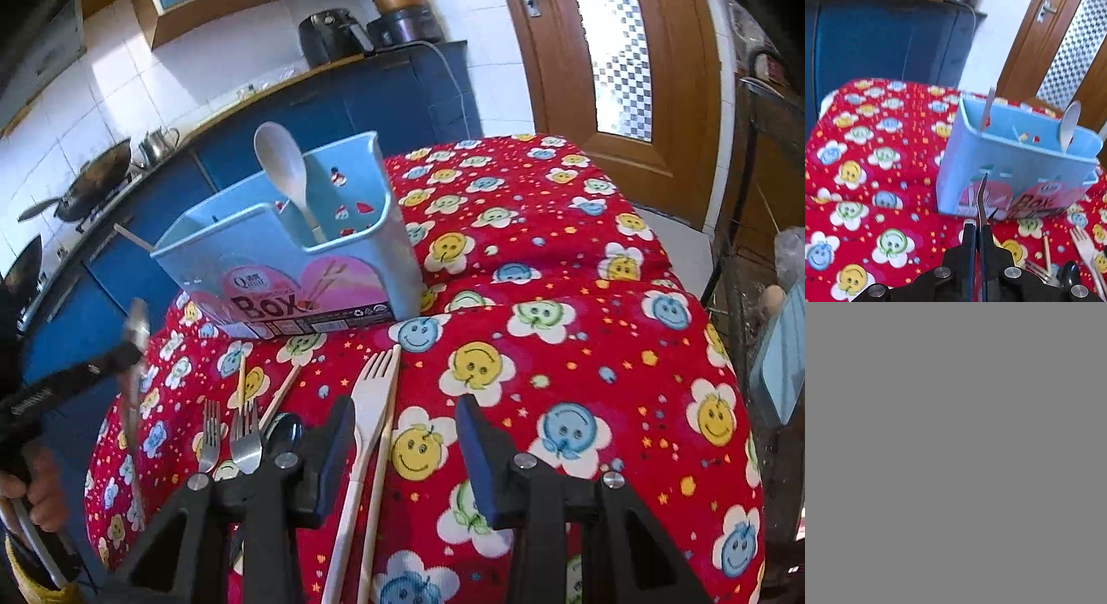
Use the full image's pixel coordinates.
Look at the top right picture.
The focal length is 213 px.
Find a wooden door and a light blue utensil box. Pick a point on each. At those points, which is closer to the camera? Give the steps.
Wooden door: at (1081, 32), depth ≈ 108.0 cm
Light blue utensil box: at (1015, 166), depth ≈ 18.2 cm
Depths: 18.2 < 108.0
Closer to the camera: light blue utensil box
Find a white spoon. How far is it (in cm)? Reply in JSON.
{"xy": [1069, 123], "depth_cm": 22.5}
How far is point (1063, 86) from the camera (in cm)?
136.1
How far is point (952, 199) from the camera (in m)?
0.212
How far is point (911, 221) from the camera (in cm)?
20.5
